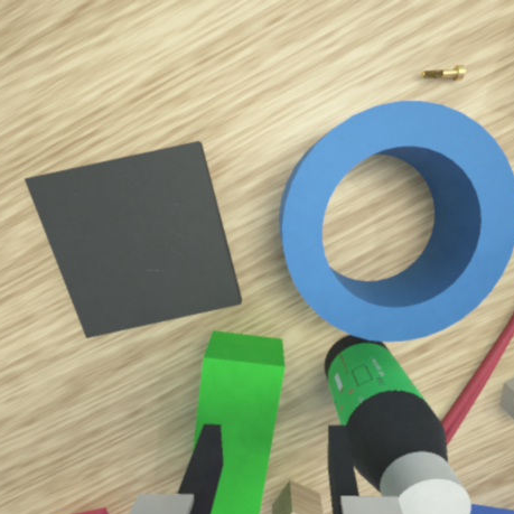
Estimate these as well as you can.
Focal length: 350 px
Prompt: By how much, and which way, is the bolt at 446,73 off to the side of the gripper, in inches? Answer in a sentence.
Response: The side-to-side move that centers the gripper on the bolt at 446,73 is 3.5 inches right.

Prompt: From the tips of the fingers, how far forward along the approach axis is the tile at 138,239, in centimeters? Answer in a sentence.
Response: In the pointing direction, the distance still to close between the jaws and the tile at 138,239 is 6.9 centimeters.

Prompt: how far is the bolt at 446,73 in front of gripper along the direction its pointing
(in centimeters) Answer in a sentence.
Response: Along the tool axis, the bolt at 446,73 sits beyond the tool tip by 8.8 centimeters.

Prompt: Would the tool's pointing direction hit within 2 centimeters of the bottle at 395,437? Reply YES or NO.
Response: NO.

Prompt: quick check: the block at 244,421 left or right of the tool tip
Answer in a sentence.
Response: Compared with the jaws, the block at 244,421 is off to the left.

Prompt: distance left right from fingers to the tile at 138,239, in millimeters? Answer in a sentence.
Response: The side offset from the fingertips to the tile at 138,239 works out to 80 millimeters left.

